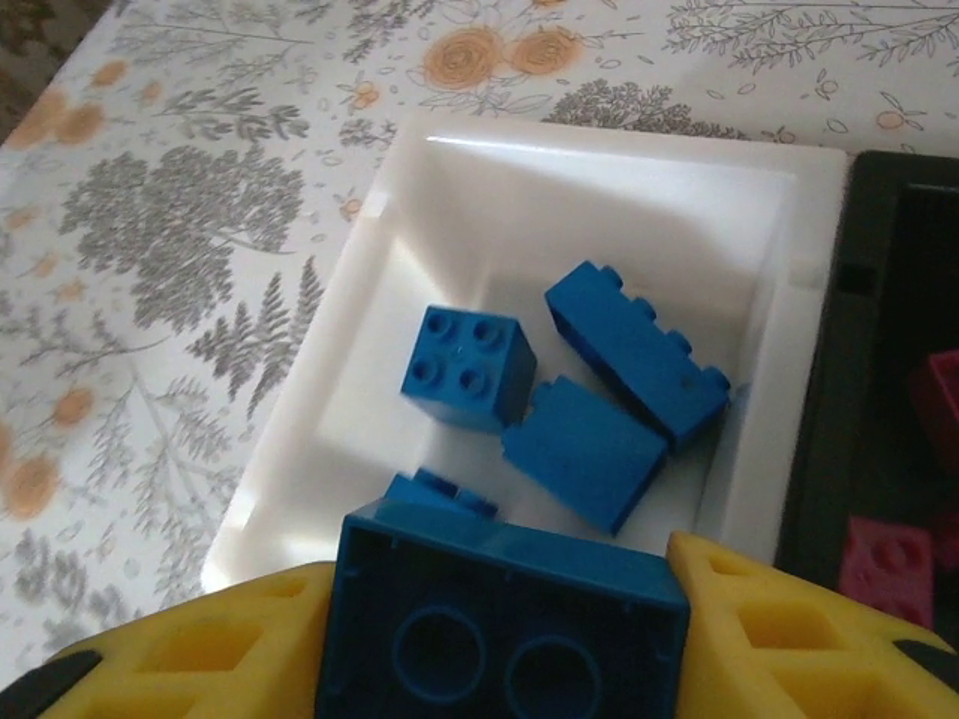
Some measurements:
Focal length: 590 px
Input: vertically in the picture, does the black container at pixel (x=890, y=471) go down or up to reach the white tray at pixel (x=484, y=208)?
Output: up
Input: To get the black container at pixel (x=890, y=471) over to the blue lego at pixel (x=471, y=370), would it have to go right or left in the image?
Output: left
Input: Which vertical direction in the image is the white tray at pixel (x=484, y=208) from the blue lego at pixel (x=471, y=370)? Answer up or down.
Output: up
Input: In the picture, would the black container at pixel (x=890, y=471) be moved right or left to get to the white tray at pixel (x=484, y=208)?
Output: left
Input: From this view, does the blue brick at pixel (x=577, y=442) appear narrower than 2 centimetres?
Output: no
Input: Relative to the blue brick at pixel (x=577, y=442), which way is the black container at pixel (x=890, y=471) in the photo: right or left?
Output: right
